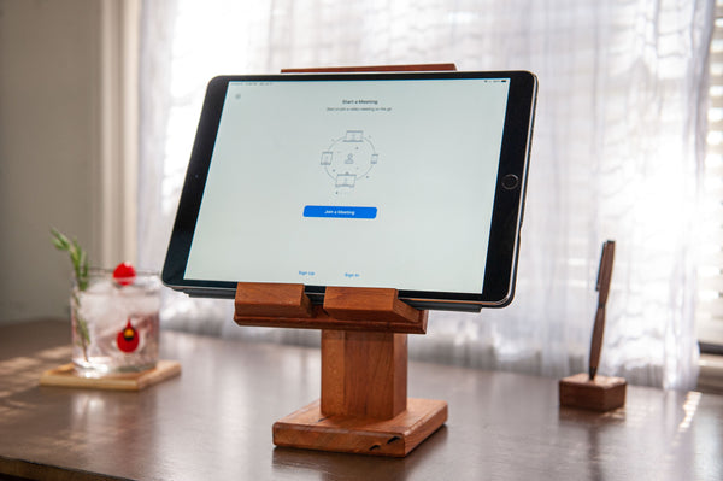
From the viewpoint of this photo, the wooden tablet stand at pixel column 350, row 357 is 84.7 cm away.
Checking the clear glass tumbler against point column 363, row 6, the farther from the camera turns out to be point column 363, row 6.
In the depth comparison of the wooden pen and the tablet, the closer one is the tablet.
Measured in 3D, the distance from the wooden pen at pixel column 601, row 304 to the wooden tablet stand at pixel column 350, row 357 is 26.0 cm.
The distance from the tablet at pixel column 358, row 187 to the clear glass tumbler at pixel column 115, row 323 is 31.2 cm.
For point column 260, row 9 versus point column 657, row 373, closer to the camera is point column 657, row 373.
